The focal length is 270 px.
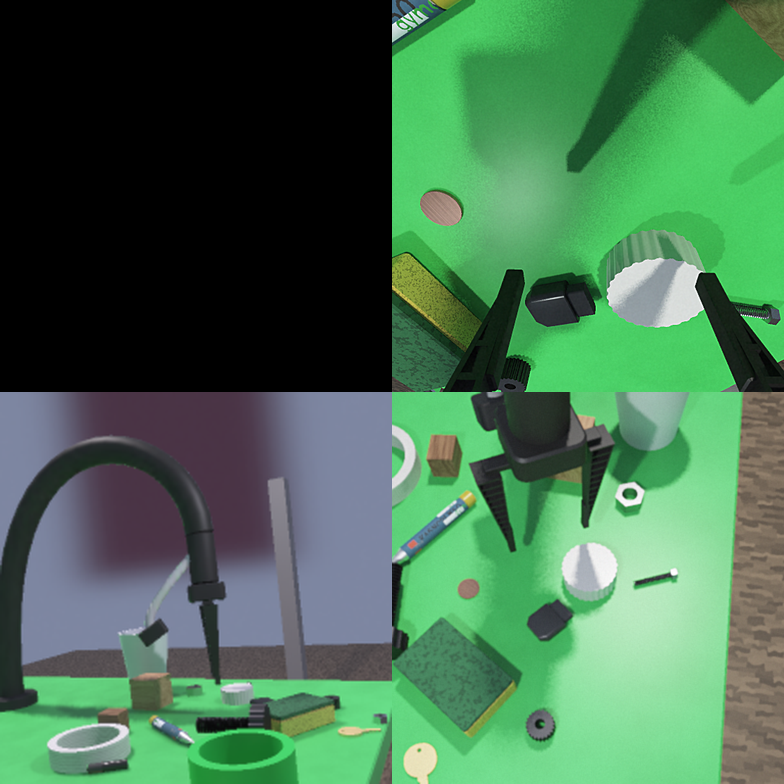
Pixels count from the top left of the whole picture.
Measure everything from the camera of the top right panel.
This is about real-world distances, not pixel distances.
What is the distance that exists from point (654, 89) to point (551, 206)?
0.072 meters

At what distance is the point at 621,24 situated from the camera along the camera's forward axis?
0.312 ft

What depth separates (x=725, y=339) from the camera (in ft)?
0.262

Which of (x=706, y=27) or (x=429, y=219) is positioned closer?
(x=706, y=27)

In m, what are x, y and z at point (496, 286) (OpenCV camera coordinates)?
(-0.057, 0.057, 0.169)

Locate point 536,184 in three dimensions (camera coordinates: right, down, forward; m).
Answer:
(-0.025, -0.006, 0.130)

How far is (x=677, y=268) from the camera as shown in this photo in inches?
4.90

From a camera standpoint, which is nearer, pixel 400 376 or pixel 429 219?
pixel 429 219

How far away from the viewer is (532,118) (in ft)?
0.374

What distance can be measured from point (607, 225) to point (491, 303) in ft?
0.332

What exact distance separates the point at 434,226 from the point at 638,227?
110mm

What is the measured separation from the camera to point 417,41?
102 millimetres

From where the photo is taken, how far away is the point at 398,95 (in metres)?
0.112

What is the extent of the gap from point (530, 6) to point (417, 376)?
0.719 feet

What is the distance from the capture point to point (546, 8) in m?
0.094

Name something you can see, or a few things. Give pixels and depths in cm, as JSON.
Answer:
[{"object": "coin", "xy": [441, 207], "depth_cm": 13.8}, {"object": "gear", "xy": [514, 376], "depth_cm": 20.1}, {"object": "cap", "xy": [654, 278], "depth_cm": 12.9}, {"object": "bolt", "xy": [763, 313], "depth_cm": 15.9}, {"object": "plug", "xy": [559, 303], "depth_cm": 15.6}, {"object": "sponge", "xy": [426, 327], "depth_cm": 15.0}]

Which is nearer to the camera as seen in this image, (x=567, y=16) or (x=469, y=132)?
(x=567, y=16)

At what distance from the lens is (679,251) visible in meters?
0.127
